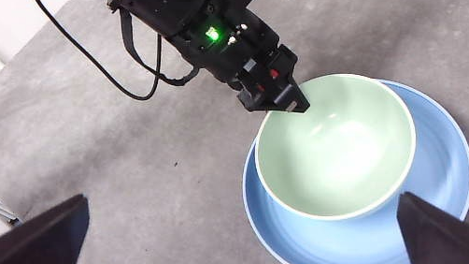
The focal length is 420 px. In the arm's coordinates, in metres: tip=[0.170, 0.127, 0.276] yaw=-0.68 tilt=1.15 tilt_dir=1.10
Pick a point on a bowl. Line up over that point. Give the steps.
Bowl: pixel (337, 149)
Going straight down, the gripper lands: below the picture
Offset right in the picture ≈ -0.008 m
Offset up in the picture ≈ 0.180 m
Picture right, in the arm's axes = (cos(yaw), sin(yaw)) = (cos(-0.68), sin(-0.68)) = (0.778, -0.629)
Picture up, in the arm's axes = (-sin(yaw), cos(yaw)) = (0.629, 0.778)
Move = offset right · picture right + offset up · picture up = -0.008 · (0.778, -0.629) + 0.180 · (0.629, 0.778) = (0.107, 0.145) m
Goal = tip + move = (0.170, 0.127) + (0.107, 0.145) = (0.277, 0.272) m
Length of the move = √(0.107² + 0.145²) = 0.180 m
Lined up before the move (within 0.02 m)? 0.180 ≥ 0.02, so no
